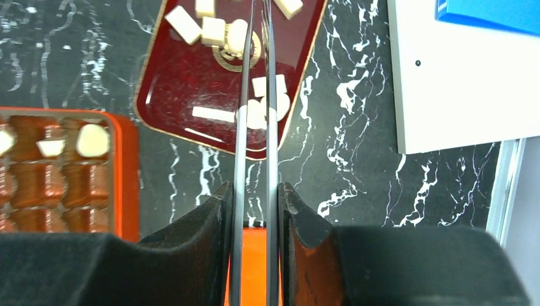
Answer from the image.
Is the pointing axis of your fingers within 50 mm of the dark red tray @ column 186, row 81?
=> no
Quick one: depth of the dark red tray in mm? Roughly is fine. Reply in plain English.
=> By my estimate, the dark red tray is 315 mm from the camera.
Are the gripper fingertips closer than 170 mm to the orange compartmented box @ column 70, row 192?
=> no
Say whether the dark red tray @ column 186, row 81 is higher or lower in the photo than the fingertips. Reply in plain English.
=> In the photo, the dark red tray @ column 186, row 81 appears higher than the fingertips.
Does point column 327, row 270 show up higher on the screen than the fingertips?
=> No.
